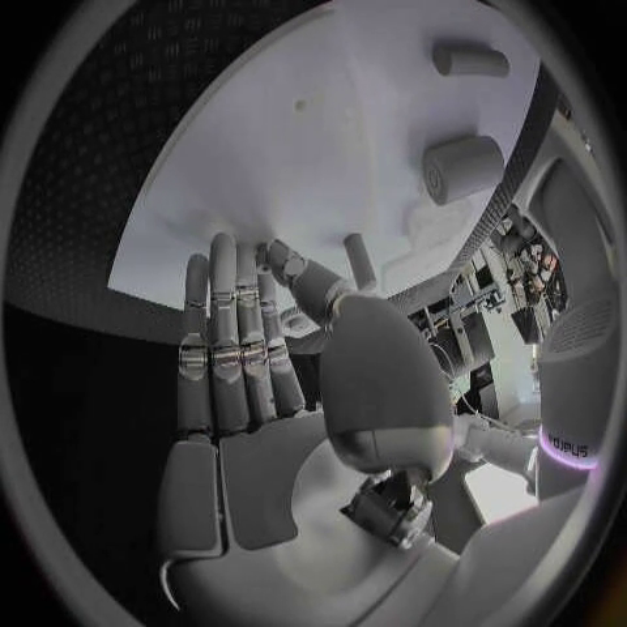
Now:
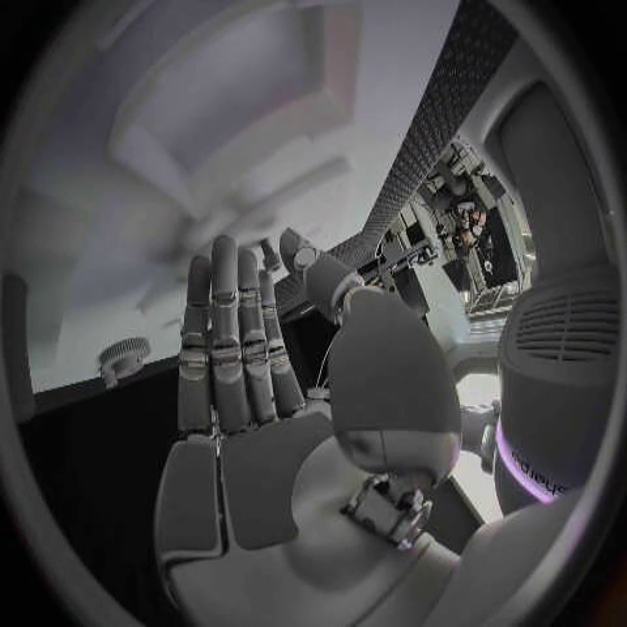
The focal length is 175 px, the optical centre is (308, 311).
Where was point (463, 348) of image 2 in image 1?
[526, 407]
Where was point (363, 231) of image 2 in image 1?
[445, 272]
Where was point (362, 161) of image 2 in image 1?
[456, 235]
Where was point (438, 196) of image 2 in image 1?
[507, 239]
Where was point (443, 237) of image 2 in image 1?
[513, 282]
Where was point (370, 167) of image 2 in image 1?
[459, 237]
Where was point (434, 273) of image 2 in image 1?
[502, 321]
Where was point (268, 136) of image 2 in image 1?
[433, 230]
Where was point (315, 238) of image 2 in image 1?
[425, 272]
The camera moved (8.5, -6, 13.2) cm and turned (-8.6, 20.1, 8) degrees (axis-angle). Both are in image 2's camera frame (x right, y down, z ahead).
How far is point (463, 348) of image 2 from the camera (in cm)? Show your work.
In image 1: (526, 407)
Lens distortion: too large to triangulate
Depth by eye ≈ 276.5 cm
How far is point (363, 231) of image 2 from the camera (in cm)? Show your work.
In image 1: (445, 272)
Lens distortion: too large to triangulate
Depth by eye ≈ 27.4 cm
